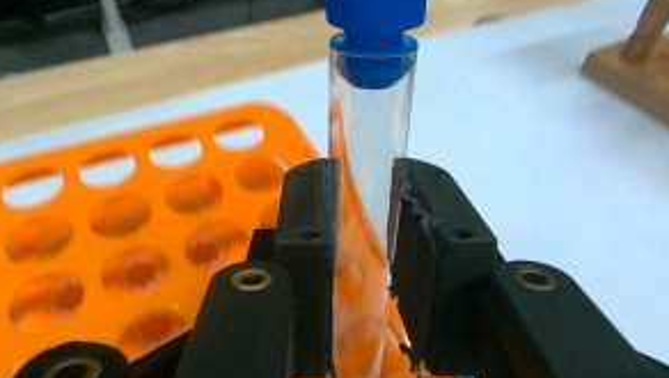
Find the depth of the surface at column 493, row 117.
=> Its depth is about 0.272 m.
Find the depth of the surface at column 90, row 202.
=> Its depth is about 0.147 m.
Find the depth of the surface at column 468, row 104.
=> Its depth is about 0.280 m.
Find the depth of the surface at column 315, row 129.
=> Its depth is about 0.256 m.
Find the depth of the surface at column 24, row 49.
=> Its depth is about 1.459 m.
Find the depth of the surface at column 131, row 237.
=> Its depth is about 0.140 m.
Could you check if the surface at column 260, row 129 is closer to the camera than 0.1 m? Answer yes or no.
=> no
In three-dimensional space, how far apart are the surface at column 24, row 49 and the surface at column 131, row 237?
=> Estimated: 1.646 m.
